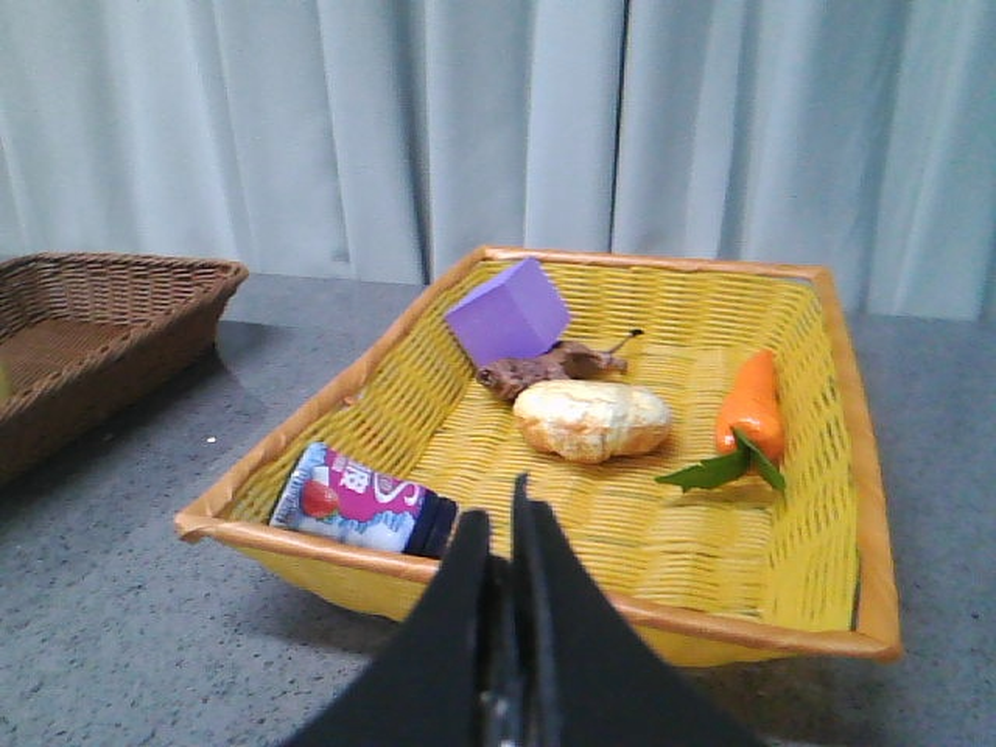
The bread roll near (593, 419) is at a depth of 44.6 cm.
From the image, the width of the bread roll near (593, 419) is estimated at 5.0 cm.
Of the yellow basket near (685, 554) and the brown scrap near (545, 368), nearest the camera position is the yellow basket.
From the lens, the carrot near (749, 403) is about 46.2 cm away.
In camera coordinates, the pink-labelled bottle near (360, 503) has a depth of 34.9 cm.
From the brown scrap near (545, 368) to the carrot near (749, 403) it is 13.7 cm.
